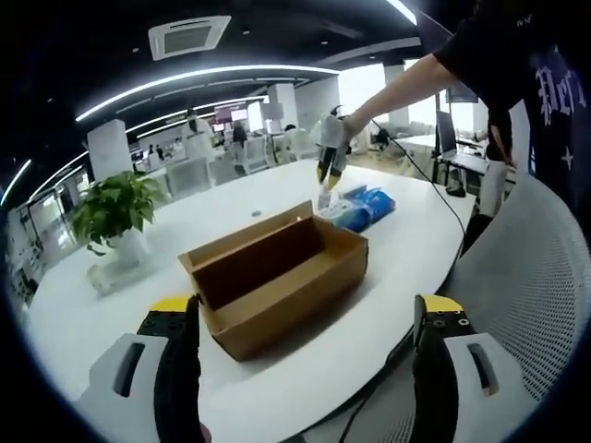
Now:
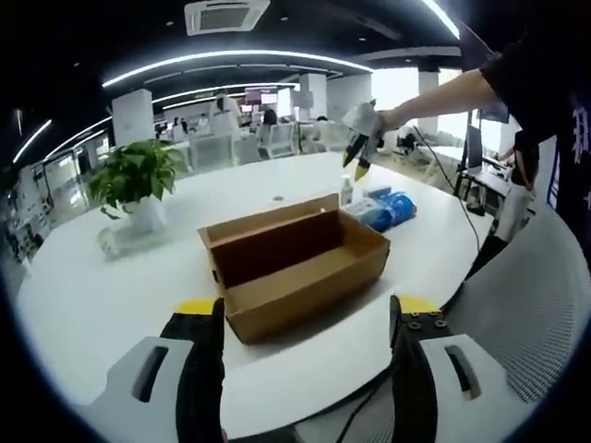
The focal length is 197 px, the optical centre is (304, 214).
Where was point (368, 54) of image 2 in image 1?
[332, 57]
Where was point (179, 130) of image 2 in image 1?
[155, 157]
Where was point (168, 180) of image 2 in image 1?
[147, 210]
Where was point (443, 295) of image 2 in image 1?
[433, 283]
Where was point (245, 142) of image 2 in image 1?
[220, 162]
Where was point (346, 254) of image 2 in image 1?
[326, 258]
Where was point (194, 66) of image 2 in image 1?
[163, 91]
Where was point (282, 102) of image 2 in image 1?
[252, 117]
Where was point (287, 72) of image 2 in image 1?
[255, 85]
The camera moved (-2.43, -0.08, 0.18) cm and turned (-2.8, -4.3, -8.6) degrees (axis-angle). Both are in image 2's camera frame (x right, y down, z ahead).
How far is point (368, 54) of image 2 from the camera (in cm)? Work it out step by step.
Match in image 1: (332, 57)
Lens distortion: too large to triangulate
Depth ≈ 359.9 cm
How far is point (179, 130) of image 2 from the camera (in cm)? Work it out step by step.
Match in image 1: (155, 157)
Lens distortion: too large to triangulate
Depth ≈ 427.1 cm
